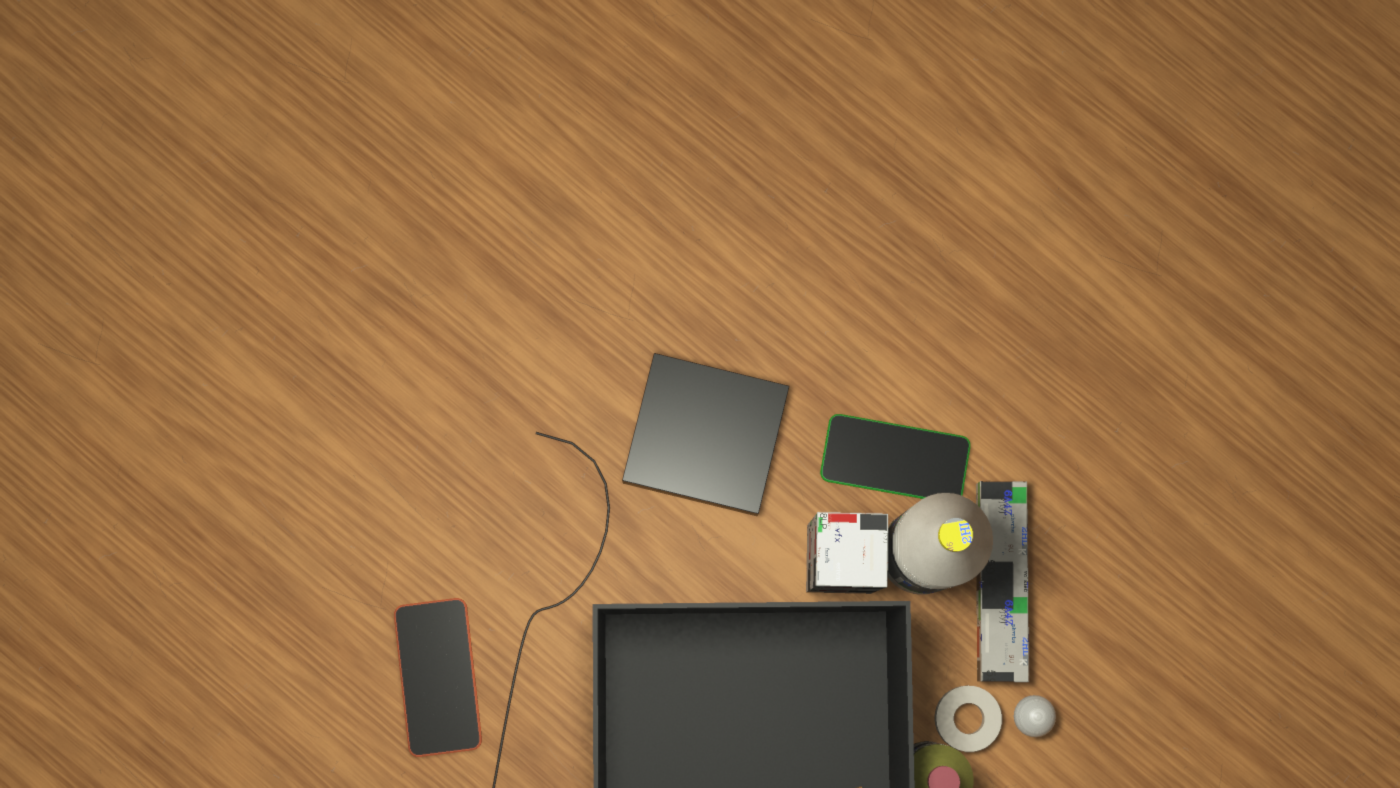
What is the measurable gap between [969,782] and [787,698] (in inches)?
8.75

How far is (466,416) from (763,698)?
42.7 cm

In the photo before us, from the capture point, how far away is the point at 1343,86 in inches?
95.87

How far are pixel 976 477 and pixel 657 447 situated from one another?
0.34 metres

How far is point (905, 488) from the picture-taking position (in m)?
2.37

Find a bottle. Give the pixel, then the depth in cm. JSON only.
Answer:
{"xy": [938, 544], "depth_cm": 208.5}

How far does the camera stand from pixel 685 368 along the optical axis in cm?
235.3

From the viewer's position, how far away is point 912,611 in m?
2.37

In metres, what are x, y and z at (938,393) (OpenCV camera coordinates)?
(0.251, -0.001, 2.393)

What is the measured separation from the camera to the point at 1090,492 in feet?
7.81

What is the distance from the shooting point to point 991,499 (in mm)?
2343

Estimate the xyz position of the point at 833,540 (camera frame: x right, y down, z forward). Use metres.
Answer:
(0.128, 0.140, 2.181)

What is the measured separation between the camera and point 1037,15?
2443mm

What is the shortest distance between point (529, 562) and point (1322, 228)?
911 millimetres

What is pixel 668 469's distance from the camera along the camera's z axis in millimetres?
2340
